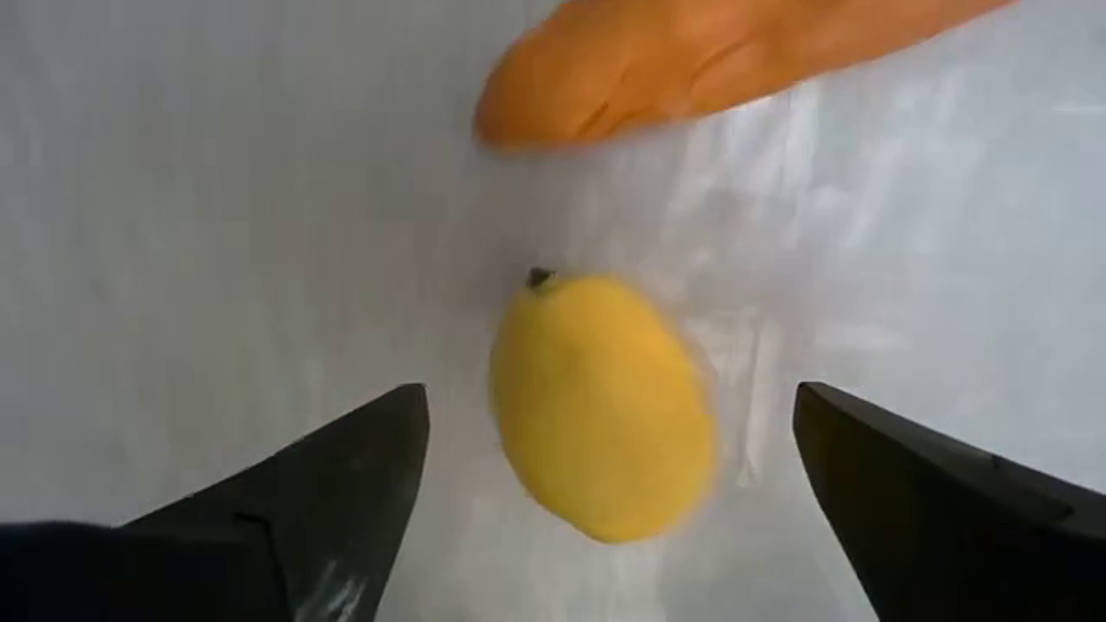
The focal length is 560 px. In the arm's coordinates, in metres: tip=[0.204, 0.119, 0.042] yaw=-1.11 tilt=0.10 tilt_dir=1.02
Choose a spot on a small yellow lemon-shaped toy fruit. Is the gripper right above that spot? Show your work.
Small yellow lemon-shaped toy fruit: at (602, 410)
Going straight down, the gripper lands at: (608, 386)
Gap right in the picture: about -0.001 m
Gap up in the picture: about -0.006 m
Picture right, in the arm's axes = (cos(yaw), sin(yaw)) = (cos(-1.11), sin(-1.11)) = (0.445, -0.896)
Picture up, in the arm's axes = (-sin(yaw), cos(yaw)) = (0.896, 0.445)
Move = gap right * picture right + gap up * picture up = -0.001 * (0.445, -0.896) + (-0.006) * (0.896, 0.445) = (-0.006, -0.002) m
Target = tip + move = (0.204, 0.119) + (-0.006, -0.002) = (0.198, 0.117) m
Distance to move = sqrt((-0.006)^2 + (-0.002)^2) = 0.006 m
Lined up (within 0.02 m)? 0.006 < 0.02, so yes
